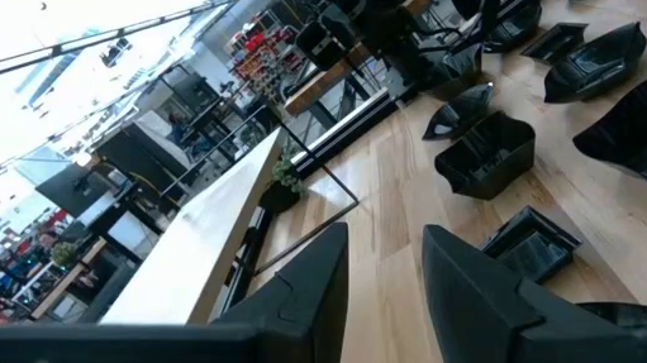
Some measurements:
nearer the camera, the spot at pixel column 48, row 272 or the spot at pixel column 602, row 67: The spot at pixel column 602, row 67.
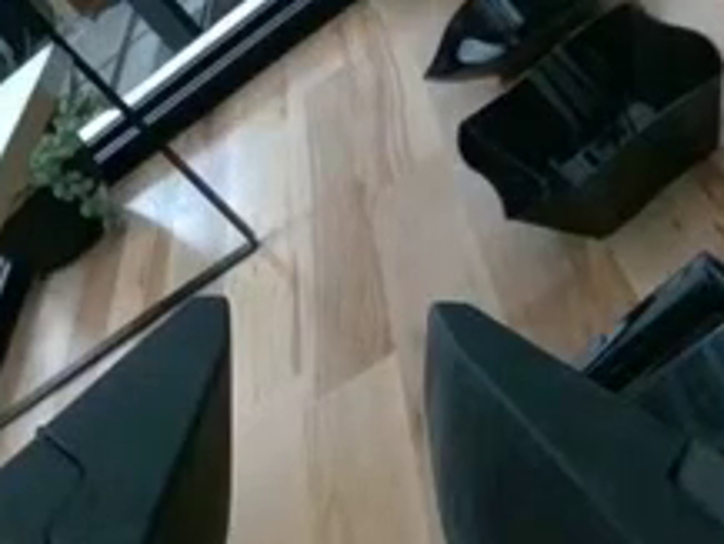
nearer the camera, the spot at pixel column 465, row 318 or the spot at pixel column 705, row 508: The spot at pixel column 705, row 508.
